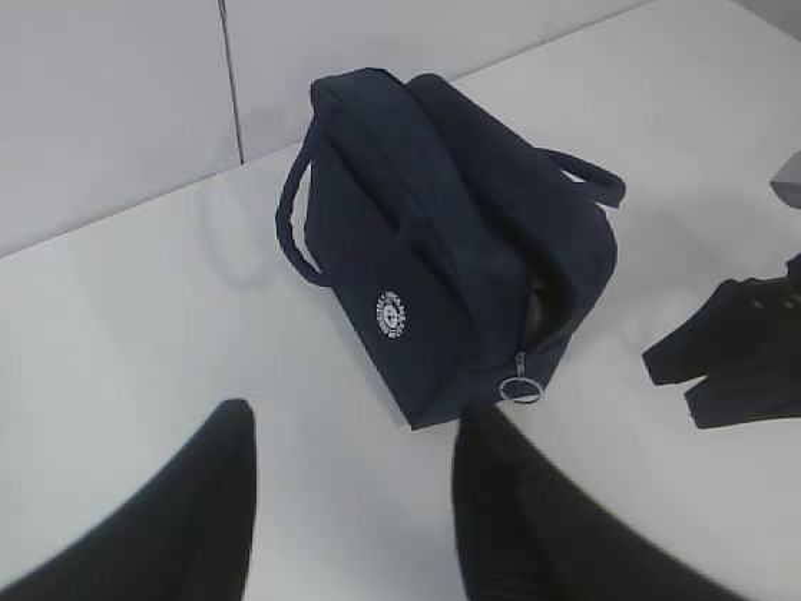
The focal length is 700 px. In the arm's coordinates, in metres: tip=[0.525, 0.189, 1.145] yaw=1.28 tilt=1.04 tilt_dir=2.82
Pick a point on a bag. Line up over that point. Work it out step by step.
Bag: pixel (457, 271)
Spot straight below the gripper: below the picture
Error right in the picture ≈ 0.073 m
Error up in the picture ≈ 0.205 m
Picture right, in the arm's axes = (cos(yaw), sin(yaw)) = (cos(1.28), sin(1.28)) = (0.287, 0.958)
Picture up, in the arm's axes = (-sin(yaw), cos(yaw)) = (-0.958, 0.287)
Move = error right · picture right + error up · picture up = 0.073 · (0.287, 0.958) + 0.205 · (-0.958, 0.287) = (-0.175, 0.129) m
Goal = tip + move = (0.525, 0.189) + (-0.175, 0.129) = (0.350, 0.318) m
Length of the move = √((-0.175)² + 0.129²) = 0.217 m
Lined up to begin with (within 0.02 m)? 0.217 ≥ 0.02, so no
